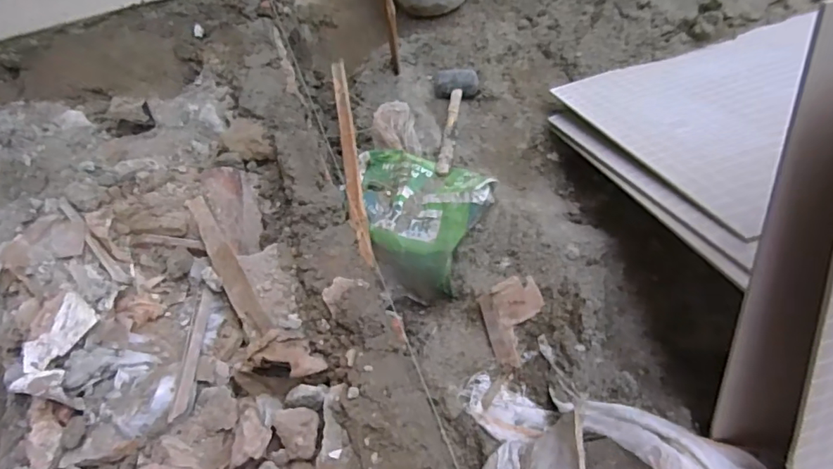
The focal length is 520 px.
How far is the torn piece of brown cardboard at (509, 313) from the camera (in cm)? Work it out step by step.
Edge pixels: (513, 275), (513, 368)
Real size ≈ 15.3 cm
Size in pixels = 368 − 275 = 93 px
Distance from the camera = focal length × real size / size in pixels = 520 × 15.3 / 93 = 85.5 cm
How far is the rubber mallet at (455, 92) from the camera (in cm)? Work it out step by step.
Edge pixels: (447, 69), (447, 174)
Real size ≈ 22.3 cm
Size in pixels = 174 − 69 = 105 px
Distance from the camera = focal length × real size / size in pixels = 520 × 22.3 / 105 = 110.4 cm
